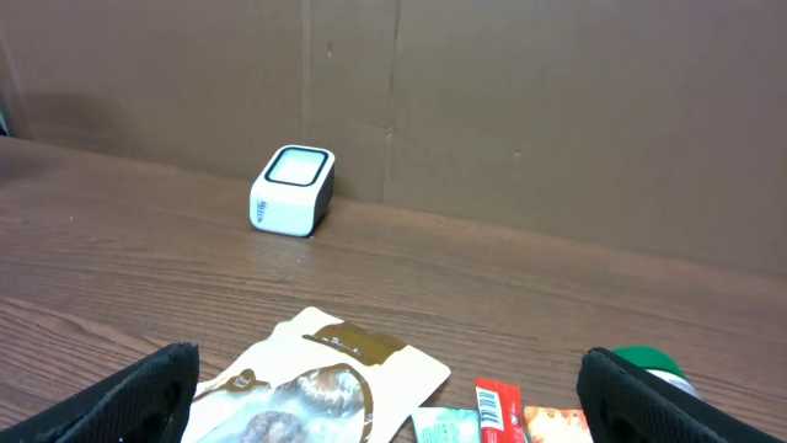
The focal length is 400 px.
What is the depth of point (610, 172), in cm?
54.4
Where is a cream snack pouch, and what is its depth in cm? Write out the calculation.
Position in the image: (326, 383)
Endpoints: (220, 375), (448, 375)
Size in the image = 448 − 220 = 228 px
True size ≈ 17.7 cm
Distance from the camera = focal length × true size ÷ size in the image = 400 × 17.7 ÷ 228 = 31.1 cm
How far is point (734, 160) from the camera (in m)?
0.500
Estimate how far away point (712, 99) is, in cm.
48.2
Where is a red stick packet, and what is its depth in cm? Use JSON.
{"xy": [498, 399], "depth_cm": 27.5}
